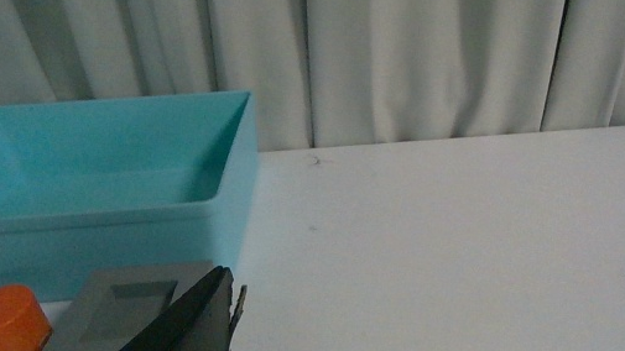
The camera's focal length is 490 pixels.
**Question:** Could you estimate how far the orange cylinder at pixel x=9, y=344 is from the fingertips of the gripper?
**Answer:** 365 mm.

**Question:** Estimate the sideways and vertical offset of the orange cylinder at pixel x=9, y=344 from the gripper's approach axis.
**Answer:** 259 mm to the left / 209 mm down.

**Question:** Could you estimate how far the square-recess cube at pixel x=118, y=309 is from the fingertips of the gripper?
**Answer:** 335 mm.

